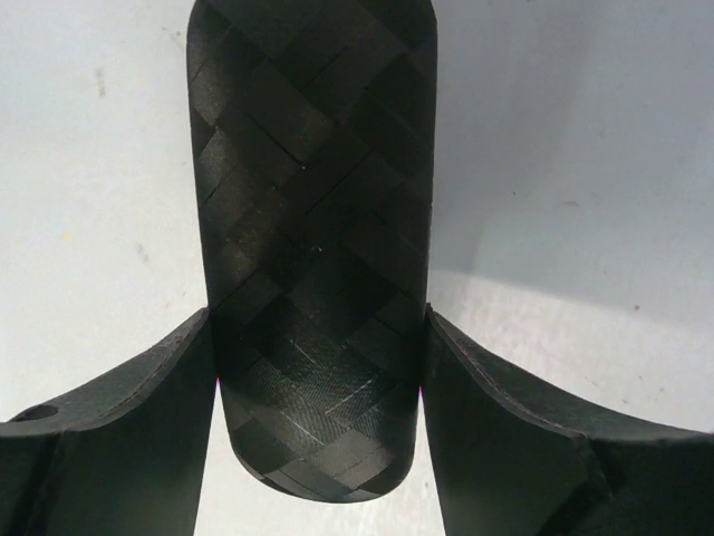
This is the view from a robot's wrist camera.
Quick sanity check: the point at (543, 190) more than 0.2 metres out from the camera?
No
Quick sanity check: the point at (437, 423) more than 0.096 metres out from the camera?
Yes
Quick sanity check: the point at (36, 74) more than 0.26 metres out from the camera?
No
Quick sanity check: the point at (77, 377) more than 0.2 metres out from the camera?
Yes
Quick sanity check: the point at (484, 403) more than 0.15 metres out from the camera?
No
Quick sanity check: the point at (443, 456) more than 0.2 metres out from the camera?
No
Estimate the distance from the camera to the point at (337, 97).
0.107 metres
